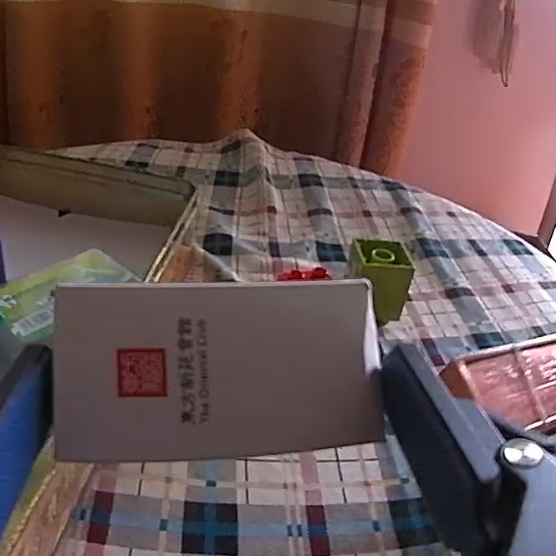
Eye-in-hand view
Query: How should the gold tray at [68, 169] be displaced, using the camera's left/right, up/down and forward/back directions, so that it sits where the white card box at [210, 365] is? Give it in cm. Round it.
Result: right by 10, then down by 7, then back by 23
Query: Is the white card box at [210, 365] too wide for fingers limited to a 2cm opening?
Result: Yes.
